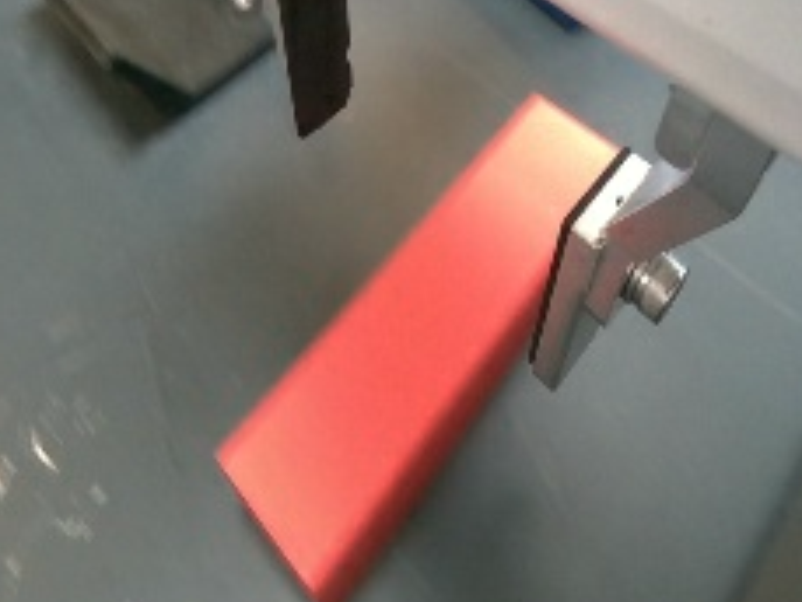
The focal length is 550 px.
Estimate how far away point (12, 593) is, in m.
0.159
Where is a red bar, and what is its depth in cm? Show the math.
Location: (344, 446)
Endpoints: (272, 538), (577, 124)
Apparent size = sqrt((577 - 272)**2 + (538 - 124)**2) = 514 px
True size ~ 14.9 cm
Distance = focal length * true size / apparent size = 550 * 14.9 / 514 = 15.9 cm
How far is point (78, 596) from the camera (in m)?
0.158
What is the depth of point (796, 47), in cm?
5.6
